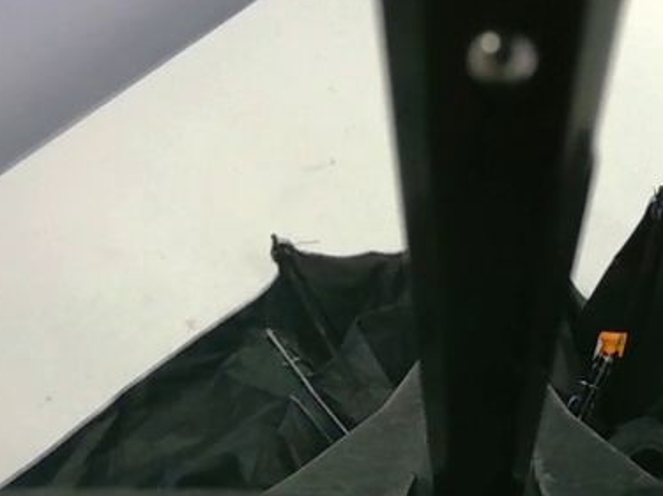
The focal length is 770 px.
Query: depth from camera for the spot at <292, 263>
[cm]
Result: 52.9 cm.
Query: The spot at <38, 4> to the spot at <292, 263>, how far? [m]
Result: ~0.305 m
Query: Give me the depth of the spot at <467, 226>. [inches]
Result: I'd estimate 2.0 in.
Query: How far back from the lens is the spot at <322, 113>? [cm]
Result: Approximately 61.2 cm.
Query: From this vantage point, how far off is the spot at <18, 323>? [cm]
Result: It's about 57.2 cm away.
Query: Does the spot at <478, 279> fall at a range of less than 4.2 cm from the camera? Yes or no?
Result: no
